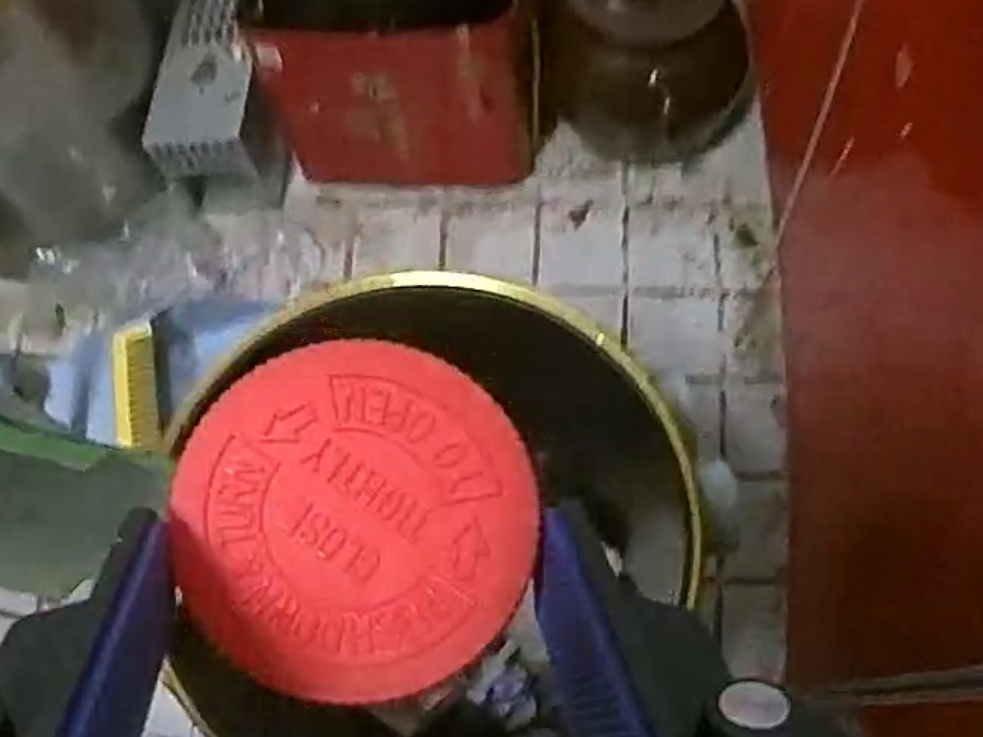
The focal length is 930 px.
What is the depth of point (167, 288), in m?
0.982
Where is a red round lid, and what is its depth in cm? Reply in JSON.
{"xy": [355, 498], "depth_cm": 11.7}
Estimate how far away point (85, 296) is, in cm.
101.7
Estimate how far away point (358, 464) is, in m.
0.119
